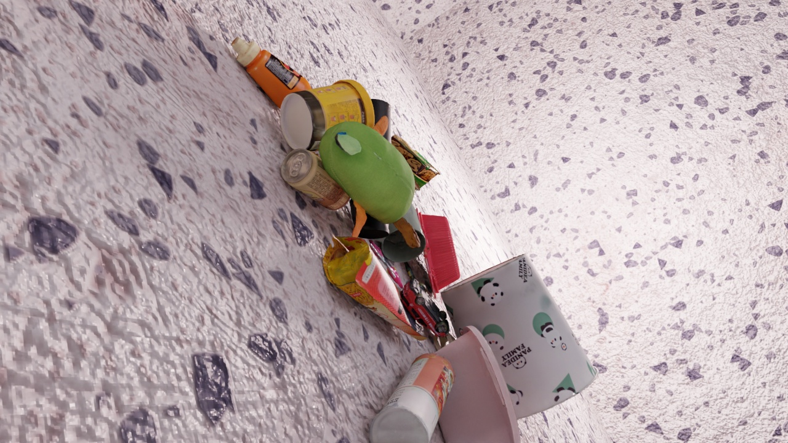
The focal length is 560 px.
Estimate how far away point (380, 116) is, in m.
0.951
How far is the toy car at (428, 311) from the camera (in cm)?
101.9
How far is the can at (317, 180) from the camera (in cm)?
85.9
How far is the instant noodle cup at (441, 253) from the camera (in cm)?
117.5
